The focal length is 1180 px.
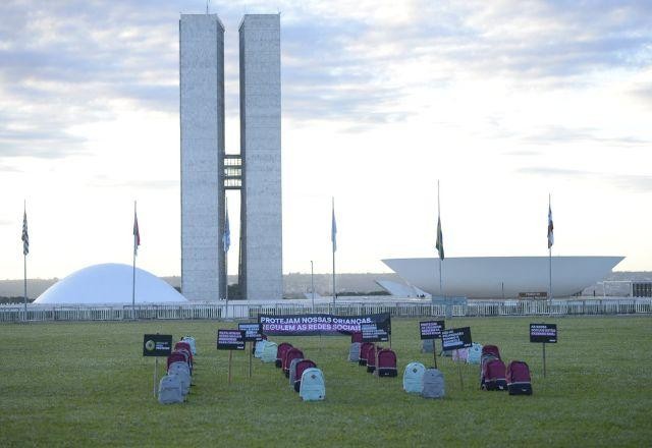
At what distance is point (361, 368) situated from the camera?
31219 millimetres

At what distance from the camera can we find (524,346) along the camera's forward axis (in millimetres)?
38125

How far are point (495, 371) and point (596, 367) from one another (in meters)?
6.39

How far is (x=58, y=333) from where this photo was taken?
50906 mm

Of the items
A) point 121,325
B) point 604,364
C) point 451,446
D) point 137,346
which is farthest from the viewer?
point 121,325

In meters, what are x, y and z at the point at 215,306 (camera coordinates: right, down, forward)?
(-6.19, 4.65, 65.94)

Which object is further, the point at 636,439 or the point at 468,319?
the point at 468,319

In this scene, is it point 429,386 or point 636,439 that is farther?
point 429,386

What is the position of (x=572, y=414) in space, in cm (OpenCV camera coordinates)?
(427, 332, 2044)

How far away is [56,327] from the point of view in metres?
57.4

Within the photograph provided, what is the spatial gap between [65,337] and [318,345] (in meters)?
11.7

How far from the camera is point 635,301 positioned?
67.3 m

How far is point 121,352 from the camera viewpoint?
37.6m

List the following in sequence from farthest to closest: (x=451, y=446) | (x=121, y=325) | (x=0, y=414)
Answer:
(x=121, y=325), (x=0, y=414), (x=451, y=446)

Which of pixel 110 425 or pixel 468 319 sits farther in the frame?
pixel 468 319

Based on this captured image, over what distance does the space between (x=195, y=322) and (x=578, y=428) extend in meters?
44.3

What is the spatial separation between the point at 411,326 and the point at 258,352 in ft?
65.2

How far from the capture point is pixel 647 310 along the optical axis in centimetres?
6594

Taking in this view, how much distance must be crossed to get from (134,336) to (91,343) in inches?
184

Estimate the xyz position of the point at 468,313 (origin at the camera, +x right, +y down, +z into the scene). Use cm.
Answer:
(783, 491, 6488)

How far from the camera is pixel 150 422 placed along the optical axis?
20.0 metres

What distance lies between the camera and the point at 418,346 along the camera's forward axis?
39.4 m

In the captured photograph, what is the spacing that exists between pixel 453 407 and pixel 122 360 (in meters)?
14.8
